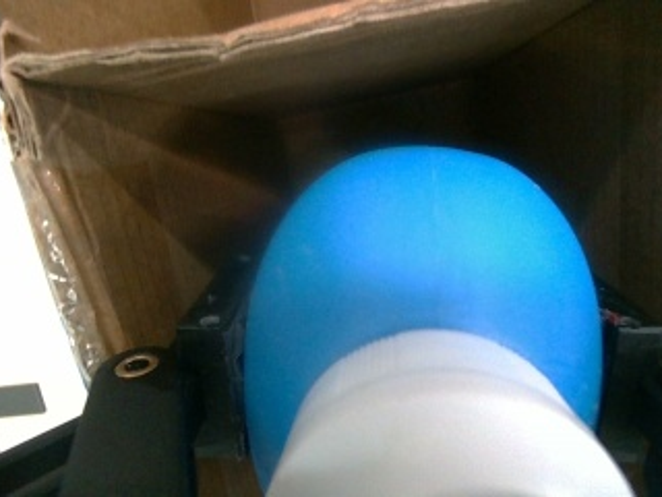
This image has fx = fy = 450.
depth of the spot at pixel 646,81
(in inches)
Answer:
3.0 in
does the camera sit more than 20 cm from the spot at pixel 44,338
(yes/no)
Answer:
yes
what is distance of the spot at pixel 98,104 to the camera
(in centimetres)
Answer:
7.7 cm
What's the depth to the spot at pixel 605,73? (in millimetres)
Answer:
89 mm
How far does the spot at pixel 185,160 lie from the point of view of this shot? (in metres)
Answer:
0.109 m
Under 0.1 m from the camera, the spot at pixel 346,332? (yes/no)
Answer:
yes
